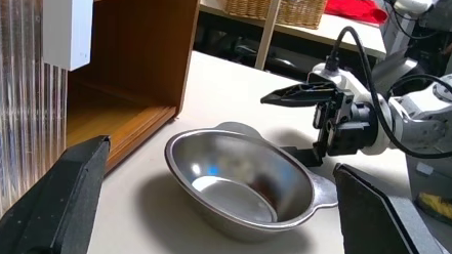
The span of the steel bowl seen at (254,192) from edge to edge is 0.133 meters.
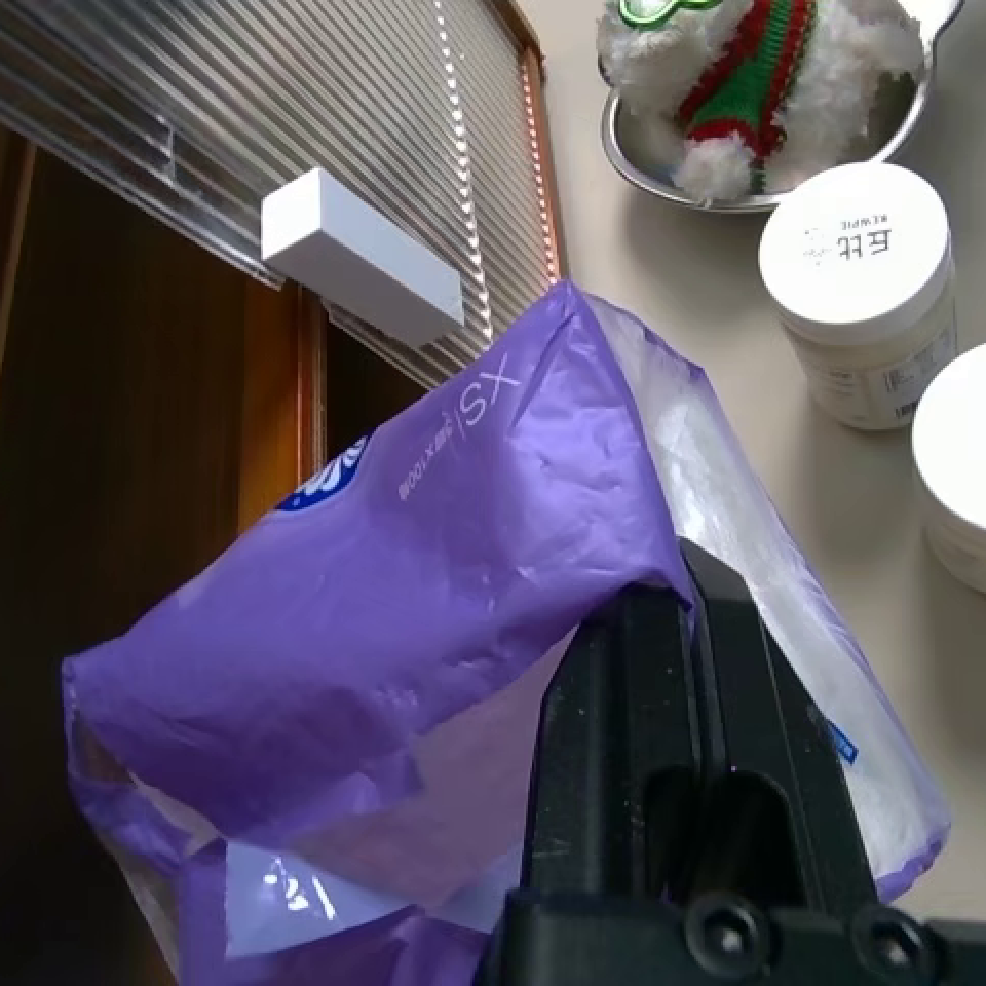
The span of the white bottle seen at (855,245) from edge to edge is 0.053 meters.
